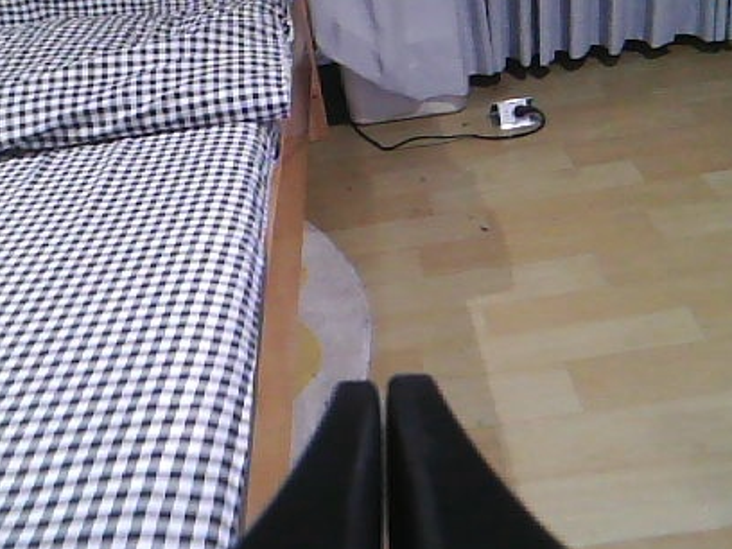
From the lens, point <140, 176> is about 127.4 centimeters away.
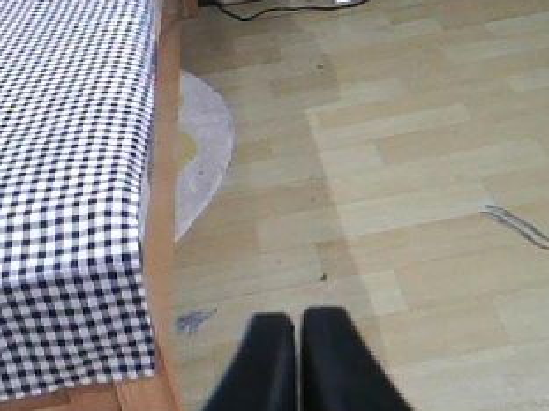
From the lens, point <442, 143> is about 201.1 centimeters away.
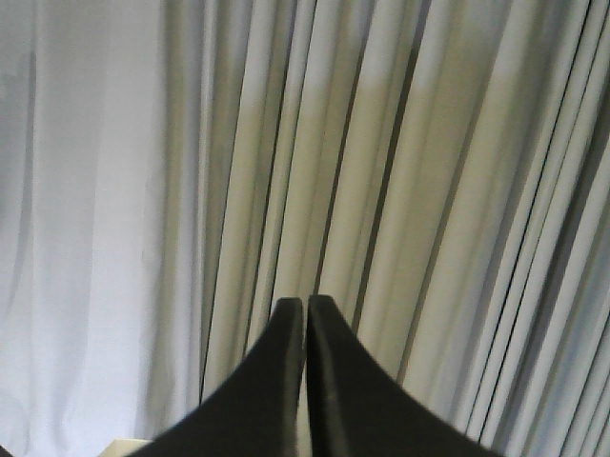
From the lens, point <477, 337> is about 112.1 centimeters away.
